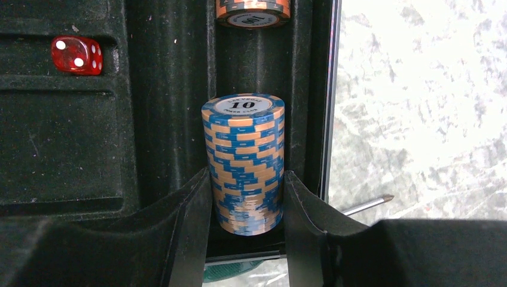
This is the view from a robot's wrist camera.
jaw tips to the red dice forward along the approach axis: 3.1 cm
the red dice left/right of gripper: left
